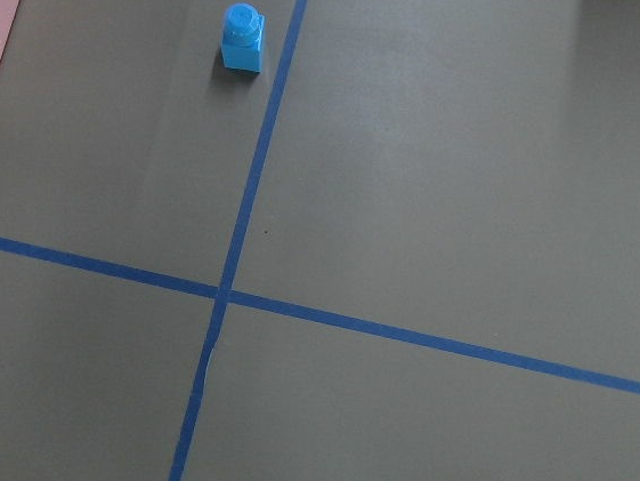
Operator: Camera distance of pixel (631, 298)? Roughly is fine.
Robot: roughly 46 centimetres
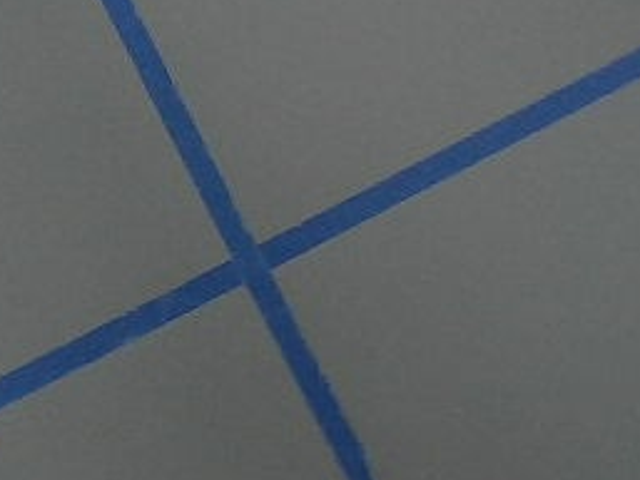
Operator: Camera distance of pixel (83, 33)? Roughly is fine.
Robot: roughly 42 centimetres
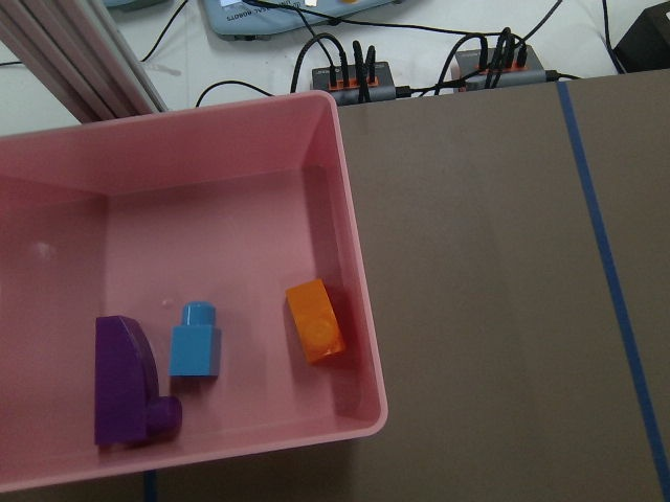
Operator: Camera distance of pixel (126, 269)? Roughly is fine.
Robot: roughly 42 centimetres
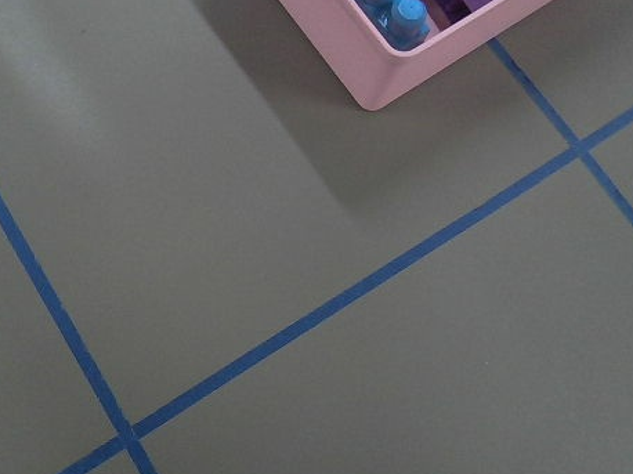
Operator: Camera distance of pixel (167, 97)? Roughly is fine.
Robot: roughly 49 centimetres
